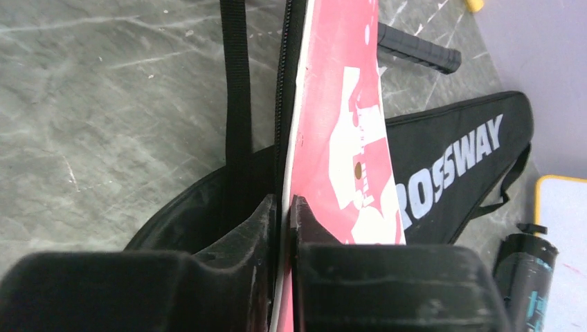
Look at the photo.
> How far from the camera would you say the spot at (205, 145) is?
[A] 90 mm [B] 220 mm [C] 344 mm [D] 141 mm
[B] 220 mm
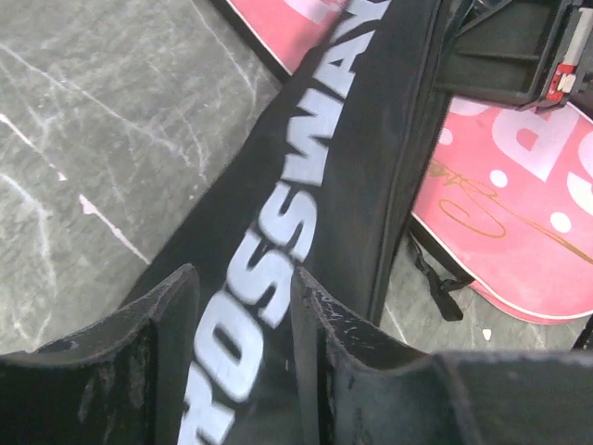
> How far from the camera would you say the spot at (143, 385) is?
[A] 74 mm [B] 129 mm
[A] 74 mm
